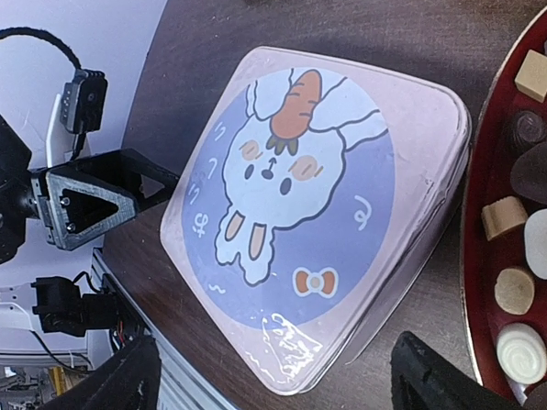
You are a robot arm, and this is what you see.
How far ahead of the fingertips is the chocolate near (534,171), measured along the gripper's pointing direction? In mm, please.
50 mm.
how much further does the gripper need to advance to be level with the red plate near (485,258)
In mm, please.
51 mm.
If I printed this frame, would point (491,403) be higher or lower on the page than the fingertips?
Lower.
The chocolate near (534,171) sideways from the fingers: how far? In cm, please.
13.4 cm to the right.
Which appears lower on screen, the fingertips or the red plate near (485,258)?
The fingertips.
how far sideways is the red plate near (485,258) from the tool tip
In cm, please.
11.8 cm to the right.
